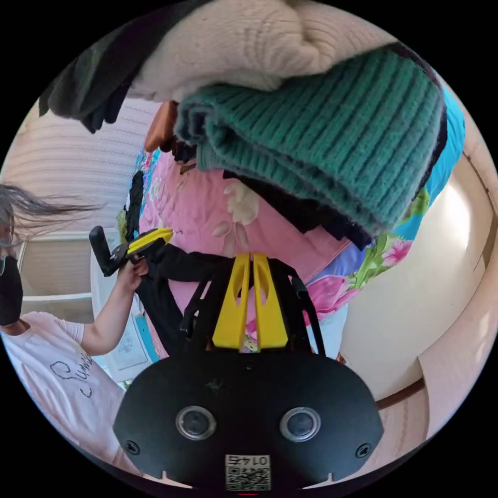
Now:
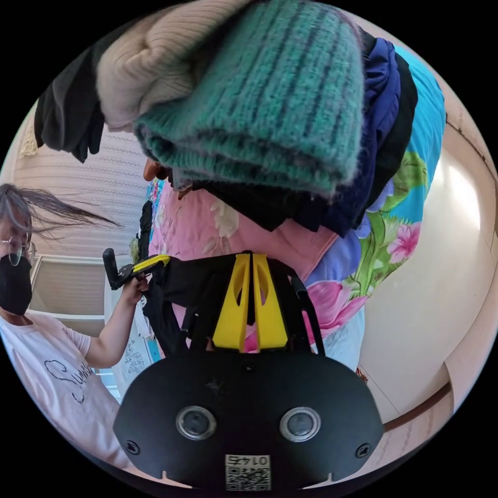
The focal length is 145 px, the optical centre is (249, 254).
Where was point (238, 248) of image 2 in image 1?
[254, 239]
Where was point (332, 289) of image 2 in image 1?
[337, 282]
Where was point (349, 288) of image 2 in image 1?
[348, 282]
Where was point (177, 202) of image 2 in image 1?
[178, 176]
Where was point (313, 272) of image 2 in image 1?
[325, 268]
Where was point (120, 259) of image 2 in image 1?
[107, 232]
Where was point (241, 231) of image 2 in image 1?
[261, 221]
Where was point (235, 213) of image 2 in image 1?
[255, 202]
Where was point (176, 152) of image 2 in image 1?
[238, 148]
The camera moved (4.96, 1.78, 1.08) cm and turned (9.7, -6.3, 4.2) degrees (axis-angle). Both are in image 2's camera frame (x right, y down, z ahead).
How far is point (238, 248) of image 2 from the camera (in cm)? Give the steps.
Match in image 1: (254, 239)
Lens distortion: small
Corrected for the turn = (254, 239) rotated by (-9.7, 6.3, -4.2) degrees = (270, 263)
Parallax in x = 270 - 238 = 32 px
Pixels from centre = 270 - 249 = 21 px
Depth = (focal length * move right - pixels from centre * move ahead) / parallax = (145 * 4.96 - 21 * 1.08) / 32 = (719.2 - 22.68) / 32 = 696.52 / 32 = 21.8 cm
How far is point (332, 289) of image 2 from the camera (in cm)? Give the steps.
Match in image 1: (337, 282)
Lens distortion: too large to triangulate
Estimated depth ≈ 13.7 cm
